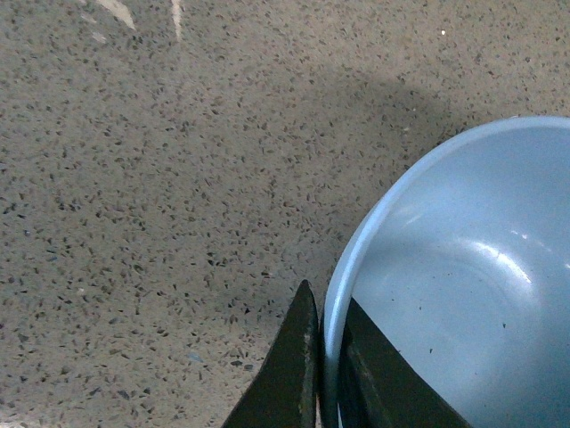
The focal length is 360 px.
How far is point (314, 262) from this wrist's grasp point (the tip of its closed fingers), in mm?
51

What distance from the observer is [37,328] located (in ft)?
0.43

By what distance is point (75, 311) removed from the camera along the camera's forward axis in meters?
0.13

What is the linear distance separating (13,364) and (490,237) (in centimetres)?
18.0

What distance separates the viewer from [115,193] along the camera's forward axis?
143 mm

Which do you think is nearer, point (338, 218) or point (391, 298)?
point (391, 298)

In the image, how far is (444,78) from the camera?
180 mm

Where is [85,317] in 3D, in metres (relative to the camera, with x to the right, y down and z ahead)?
(-0.075, 0.037, 0.134)

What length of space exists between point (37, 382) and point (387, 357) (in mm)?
129

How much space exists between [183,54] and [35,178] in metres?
0.08

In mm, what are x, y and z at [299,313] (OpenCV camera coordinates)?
(3, 22, 82)

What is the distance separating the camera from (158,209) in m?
0.14

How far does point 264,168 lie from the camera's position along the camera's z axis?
15.5 cm

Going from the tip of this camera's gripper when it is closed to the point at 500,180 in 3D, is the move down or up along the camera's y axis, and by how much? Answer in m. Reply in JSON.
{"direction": "up", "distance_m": 0.034}

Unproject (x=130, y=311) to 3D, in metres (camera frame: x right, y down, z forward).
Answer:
(-0.060, 0.036, 0.137)

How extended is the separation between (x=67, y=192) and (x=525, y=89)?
0.23 meters

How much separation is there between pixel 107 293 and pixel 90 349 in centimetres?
2.1

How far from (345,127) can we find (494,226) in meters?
0.08

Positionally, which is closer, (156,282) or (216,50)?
(156,282)

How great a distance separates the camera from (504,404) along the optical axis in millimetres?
127

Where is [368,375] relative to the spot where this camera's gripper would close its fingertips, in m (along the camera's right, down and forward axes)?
(0.007, 0.007, -0.036)

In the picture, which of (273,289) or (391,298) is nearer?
(391,298)

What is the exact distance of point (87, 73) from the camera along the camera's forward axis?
15.0 centimetres

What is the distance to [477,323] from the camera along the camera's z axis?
13.3 cm

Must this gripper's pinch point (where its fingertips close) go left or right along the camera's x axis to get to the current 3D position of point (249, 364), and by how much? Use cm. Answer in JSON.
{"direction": "left", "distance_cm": 2.3}
